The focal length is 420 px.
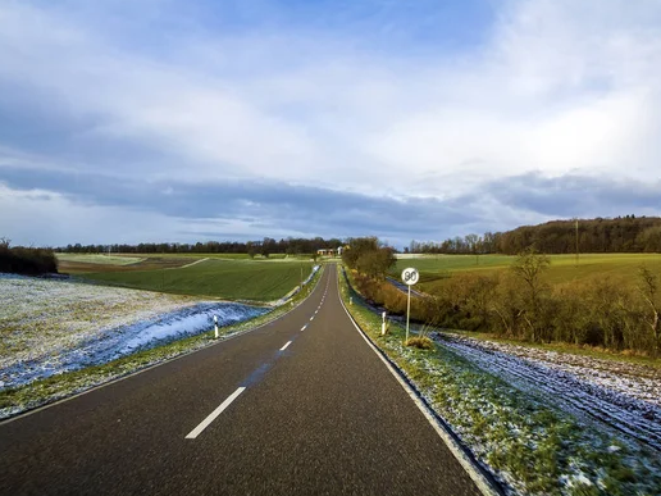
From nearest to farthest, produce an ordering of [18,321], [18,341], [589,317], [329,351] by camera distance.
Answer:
[329,351] → [18,341] → [18,321] → [589,317]

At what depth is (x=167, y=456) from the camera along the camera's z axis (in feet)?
15.3

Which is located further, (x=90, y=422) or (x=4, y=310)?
(x=4, y=310)

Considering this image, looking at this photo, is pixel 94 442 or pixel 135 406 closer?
pixel 94 442

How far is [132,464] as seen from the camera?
4.46m

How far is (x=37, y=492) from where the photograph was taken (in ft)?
12.6

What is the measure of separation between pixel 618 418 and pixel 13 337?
20220mm

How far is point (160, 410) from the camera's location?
259 inches

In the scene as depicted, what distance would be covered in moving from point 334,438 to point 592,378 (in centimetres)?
1417

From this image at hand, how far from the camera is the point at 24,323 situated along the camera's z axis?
1943 centimetres

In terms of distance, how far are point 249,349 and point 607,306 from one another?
25092 mm

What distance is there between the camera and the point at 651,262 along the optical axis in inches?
2601

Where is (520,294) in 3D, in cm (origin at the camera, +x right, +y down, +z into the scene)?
(1382, 338, 3026)

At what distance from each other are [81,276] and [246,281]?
2793cm

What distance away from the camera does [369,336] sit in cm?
1785

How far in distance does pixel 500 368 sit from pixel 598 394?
321 centimetres

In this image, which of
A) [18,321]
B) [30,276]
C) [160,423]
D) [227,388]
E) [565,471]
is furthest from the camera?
[30,276]

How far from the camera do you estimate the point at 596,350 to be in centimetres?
2561

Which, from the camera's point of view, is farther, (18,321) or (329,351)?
(18,321)

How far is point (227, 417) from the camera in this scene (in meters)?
6.14

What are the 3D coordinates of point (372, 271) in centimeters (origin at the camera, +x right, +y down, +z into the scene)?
(699, 395, 6993)

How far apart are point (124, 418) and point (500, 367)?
13453mm

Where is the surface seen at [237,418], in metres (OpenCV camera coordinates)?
(-1.36, 2.50, 6.09)
